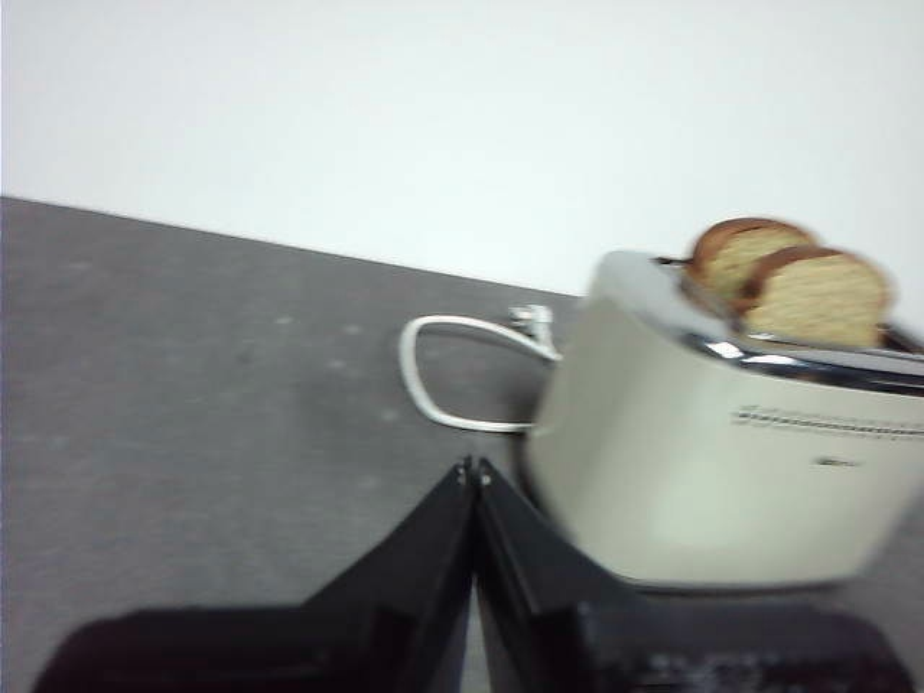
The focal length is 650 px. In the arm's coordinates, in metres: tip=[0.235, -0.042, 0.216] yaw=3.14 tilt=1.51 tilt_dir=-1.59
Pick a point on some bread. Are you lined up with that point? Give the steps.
Bread: pixel (814, 296)
Spot straight below the gripper: below the image
Error right in the image ~ 0.206 m
Error up in the image ~ 0.249 m
Image right, in the arm's axes = (cos(yaw), sin(yaw)) = (cos(3.14), sin(3.14)) = (-1.000, 0.002)
Image up, in the arm's axes = (-sin(yaw), cos(yaw)) = (-0.002, -1.000)
Move = error right * image right + error up * image up = 0.206 * (-1.000, 0.002) + 0.249 * (-0.002, -1.000) = (-0.206, -0.249) m
Goal = tip + move = (0.235, -0.042) + (-0.206, -0.249) = (0.029, -0.291) m
Length of the move = sqrt((-0.206)**2 + (-0.249)**2) = 0.323 m
Lined up (within 0.02 m)? 0.323 >= 0.02, so no
